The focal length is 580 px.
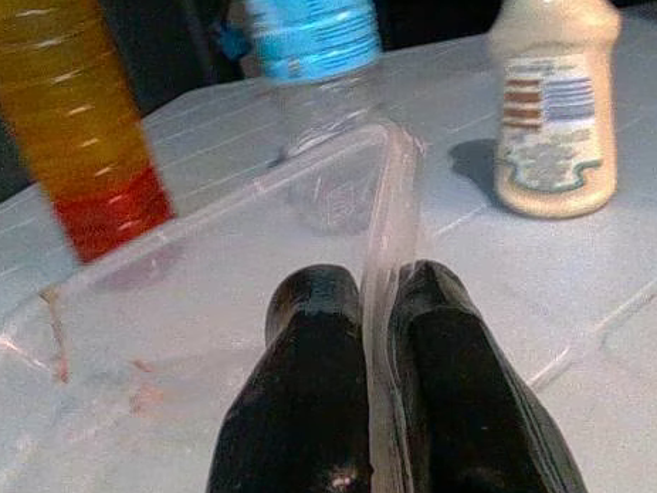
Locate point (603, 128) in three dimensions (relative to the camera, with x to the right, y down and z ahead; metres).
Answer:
(0.141, -0.061, 0.296)

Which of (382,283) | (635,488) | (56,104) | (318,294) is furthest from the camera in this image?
(56,104)

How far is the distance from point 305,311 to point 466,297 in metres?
0.027

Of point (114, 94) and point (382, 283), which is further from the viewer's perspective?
point (114, 94)

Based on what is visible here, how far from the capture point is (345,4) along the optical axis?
12.04 inches

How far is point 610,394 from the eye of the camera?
0.667ft

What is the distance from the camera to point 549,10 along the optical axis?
0.268 meters

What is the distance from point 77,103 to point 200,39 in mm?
715

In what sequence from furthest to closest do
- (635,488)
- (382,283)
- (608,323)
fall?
(608,323)
(635,488)
(382,283)

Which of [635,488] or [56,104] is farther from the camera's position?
[56,104]

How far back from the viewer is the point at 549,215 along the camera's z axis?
31.8 centimetres

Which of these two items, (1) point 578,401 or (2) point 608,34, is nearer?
(1) point 578,401

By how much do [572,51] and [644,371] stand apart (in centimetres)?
15.1

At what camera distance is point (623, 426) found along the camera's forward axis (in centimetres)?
18.9

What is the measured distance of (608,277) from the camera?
0.861ft

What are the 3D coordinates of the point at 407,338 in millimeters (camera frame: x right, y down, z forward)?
(10, 12, 75)

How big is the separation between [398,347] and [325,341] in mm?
12

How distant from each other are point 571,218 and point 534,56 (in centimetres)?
9.1

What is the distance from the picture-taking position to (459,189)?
1.228 ft

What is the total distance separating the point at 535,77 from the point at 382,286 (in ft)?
0.709

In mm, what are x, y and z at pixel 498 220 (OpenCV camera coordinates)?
(97, -15, 330)

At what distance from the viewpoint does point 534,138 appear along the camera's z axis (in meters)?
0.300

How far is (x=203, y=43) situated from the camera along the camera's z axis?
0.959 m
